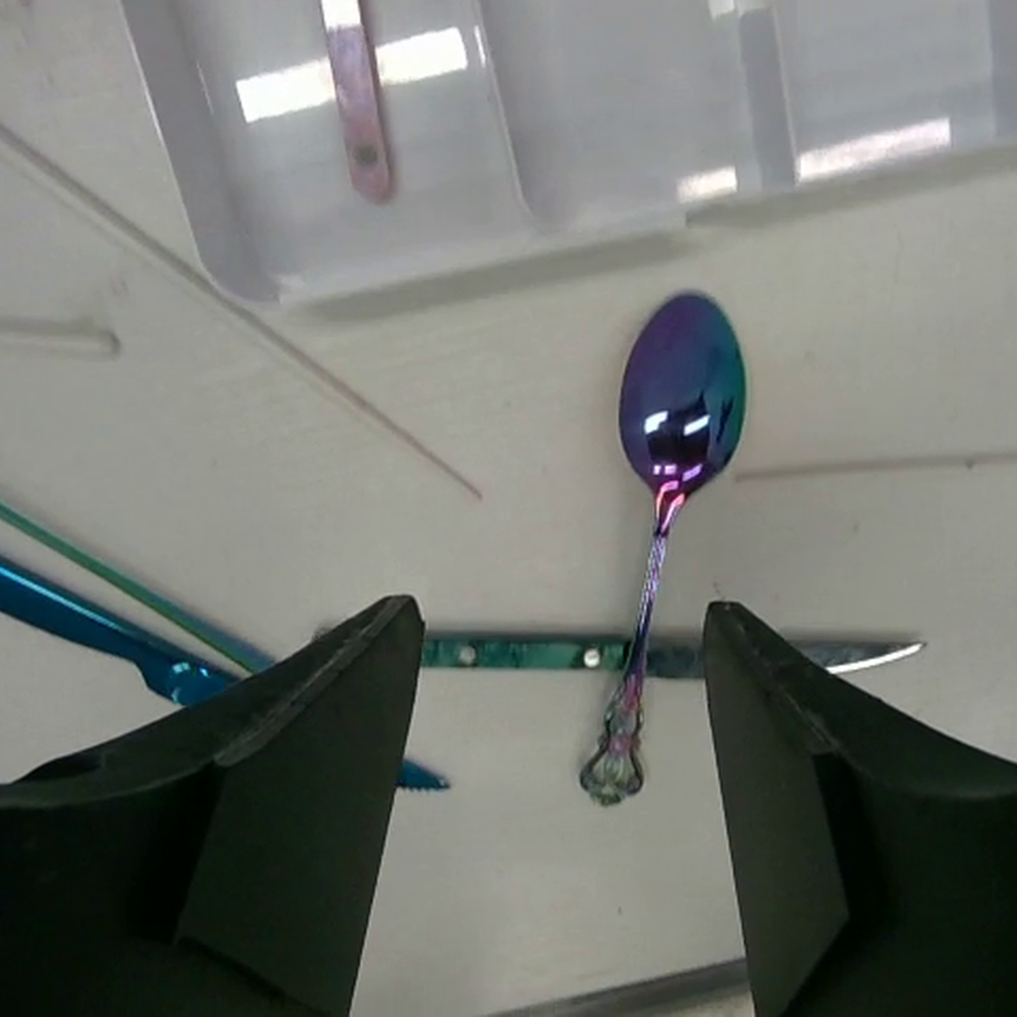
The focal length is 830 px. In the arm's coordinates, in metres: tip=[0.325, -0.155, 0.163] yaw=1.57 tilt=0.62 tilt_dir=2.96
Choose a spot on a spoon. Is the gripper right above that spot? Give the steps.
Spoon: pixel (685, 390)
Spot straight below the gripper: (522, 455)
Gap right in the picture ≈ 0.052 m
Gap up in the picture ≈ 0.025 m
Picture right, in the arm's axes = (cos(yaw), sin(yaw)) = (cos(1.57), sin(1.57)) = (0.001, 1.000)
Picture up, in the arm's axes = (-sin(yaw), cos(yaw)) = (-1.000, 0.001)
Move = gap right * picture right + gap up * picture up = 0.052 * (0.001, 1.000) + 0.025 * (-1.000, 0.001) = (-0.025, 0.052) m
Target = tip + move = (0.325, -0.155) + (-0.025, 0.052) = (0.300, -0.103) m
Distance to move = sqrt((-0.025)^2 + 0.052^2) = 0.058 m
Lined up (within 0.02 m)? 0.058 >= 0.02, so no
